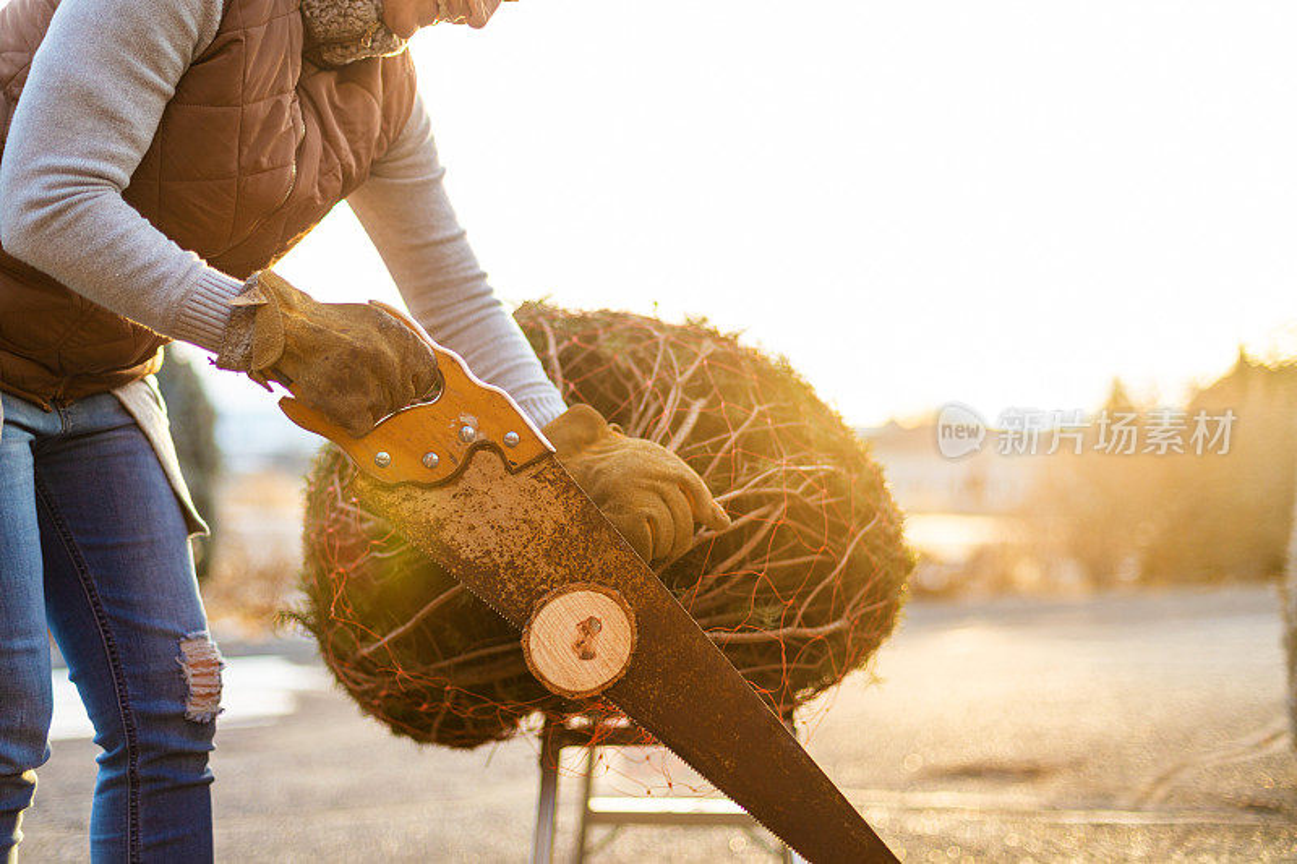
Relative to the camera, is the metal sawhorse nearer than the leather work glove near 328,352? True or false? -> false
Let me know the depth of the hand saw. Round it. Tell me briefly. -> Depth: 107 centimetres.
What's the camera depth reading for the wooden saw handle? Round it. Answer in a sentence. -> The wooden saw handle sits about 105 centimetres away.
From where this photo was taken, how far away is the point at 29,631? Round it. Answer in a sentence. -> It's roughly 106 centimetres from the lens.
What's the distance to the point at 813,587 from the camera position? Round it. Answer in a sentence. -> Its depth is about 130 centimetres.
Checking: how far is the leather work glove near 328,352 from the point at 29,631? Round it. Tell me briefly. -> Estimated: 34 centimetres.
